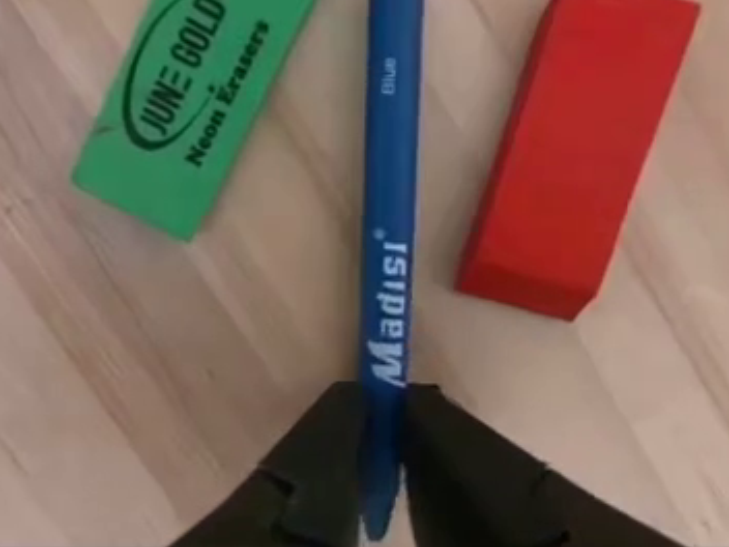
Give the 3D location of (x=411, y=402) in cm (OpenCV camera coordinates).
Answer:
(0.7, 1.9, 9.9)

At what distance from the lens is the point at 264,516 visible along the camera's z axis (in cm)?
6.2

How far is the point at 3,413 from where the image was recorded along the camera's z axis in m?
0.11

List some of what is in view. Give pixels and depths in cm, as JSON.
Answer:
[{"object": "plain red block eraser", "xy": [578, 141], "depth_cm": 10.1}, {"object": "flat green eraser", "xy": [208, 71], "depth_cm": 9.5}]

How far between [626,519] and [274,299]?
2.39 inches

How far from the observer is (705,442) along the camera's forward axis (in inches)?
4.61

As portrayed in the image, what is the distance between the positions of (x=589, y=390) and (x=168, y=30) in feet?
0.28

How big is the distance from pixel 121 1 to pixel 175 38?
0.01 meters

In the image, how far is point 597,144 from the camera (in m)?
0.10

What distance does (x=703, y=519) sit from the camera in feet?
0.39

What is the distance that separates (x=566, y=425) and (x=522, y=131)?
50 millimetres

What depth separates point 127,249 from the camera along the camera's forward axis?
0.340 feet

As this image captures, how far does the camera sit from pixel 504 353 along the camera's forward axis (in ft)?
0.37

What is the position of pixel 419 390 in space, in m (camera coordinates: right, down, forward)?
(0.008, 0.018, 0.103)

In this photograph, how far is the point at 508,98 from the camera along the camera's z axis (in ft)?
0.34
